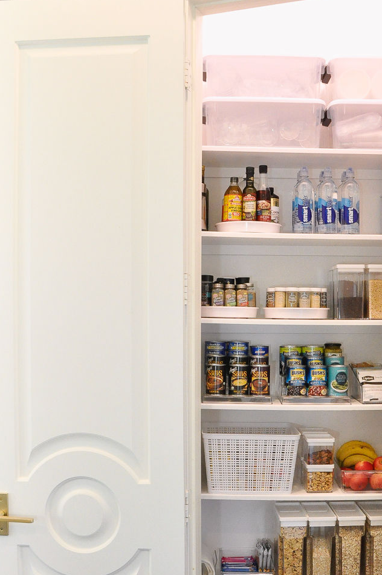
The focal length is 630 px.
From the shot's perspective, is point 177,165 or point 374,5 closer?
point 177,165

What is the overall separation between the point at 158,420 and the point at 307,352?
803 millimetres

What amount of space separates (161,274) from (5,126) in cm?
62

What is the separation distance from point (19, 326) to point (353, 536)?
141 cm

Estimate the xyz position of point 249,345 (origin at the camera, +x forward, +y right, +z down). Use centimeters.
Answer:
(240, 23, 23)

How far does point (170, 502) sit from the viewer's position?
1772mm

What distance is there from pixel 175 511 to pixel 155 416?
0.28 metres

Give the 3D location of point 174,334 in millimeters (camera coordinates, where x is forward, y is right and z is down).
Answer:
(1789, -46, 136)

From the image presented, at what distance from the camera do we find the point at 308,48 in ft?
8.70

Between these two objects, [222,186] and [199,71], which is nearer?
[199,71]

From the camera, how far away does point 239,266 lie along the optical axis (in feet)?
8.43

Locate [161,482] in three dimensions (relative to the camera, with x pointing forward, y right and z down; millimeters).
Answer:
(1777, -87, 561)

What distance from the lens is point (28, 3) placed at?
192 cm

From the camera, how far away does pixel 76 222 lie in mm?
1844

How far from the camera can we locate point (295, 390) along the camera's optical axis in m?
2.32

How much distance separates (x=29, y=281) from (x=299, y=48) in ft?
5.06

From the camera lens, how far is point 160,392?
1.79 metres

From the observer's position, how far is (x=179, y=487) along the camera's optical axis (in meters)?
1.77

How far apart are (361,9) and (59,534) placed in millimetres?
2283

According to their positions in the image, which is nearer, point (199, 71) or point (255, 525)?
point (199, 71)

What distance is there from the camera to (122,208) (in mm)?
1826
